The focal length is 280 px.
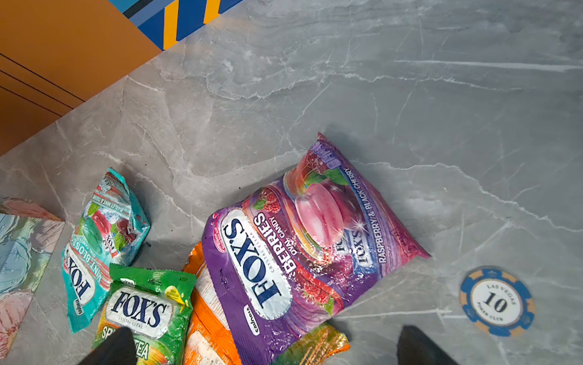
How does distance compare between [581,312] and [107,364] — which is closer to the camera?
[107,364]

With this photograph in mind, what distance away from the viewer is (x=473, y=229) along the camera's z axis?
0.226 metres

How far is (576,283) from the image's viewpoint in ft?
0.650

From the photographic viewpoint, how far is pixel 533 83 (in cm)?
23.9

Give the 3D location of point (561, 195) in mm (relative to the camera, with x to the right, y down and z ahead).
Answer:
(184, 9, 214)

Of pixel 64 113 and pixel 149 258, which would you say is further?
pixel 64 113

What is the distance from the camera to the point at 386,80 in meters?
0.285

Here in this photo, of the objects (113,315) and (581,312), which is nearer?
(581,312)

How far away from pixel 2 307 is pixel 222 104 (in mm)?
430

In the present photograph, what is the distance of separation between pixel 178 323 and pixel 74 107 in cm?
49.8

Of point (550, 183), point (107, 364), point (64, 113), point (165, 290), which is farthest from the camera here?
point (64, 113)

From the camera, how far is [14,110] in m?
0.493

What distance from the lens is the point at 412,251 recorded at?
21.4 cm

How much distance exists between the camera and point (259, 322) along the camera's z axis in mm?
230

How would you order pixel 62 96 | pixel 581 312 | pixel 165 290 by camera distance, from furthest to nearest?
pixel 62 96, pixel 165 290, pixel 581 312

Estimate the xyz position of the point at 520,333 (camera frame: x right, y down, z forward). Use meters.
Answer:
(0.147, 0.091, 0.199)

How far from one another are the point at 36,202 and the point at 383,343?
61.1 cm

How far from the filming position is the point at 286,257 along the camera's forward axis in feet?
0.793

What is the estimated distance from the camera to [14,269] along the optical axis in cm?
38.3

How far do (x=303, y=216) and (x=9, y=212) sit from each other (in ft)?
1.450

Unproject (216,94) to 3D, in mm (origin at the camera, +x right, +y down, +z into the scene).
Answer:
(-103, -111, 373)

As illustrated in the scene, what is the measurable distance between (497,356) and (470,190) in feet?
0.350

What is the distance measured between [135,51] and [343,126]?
0.377 metres
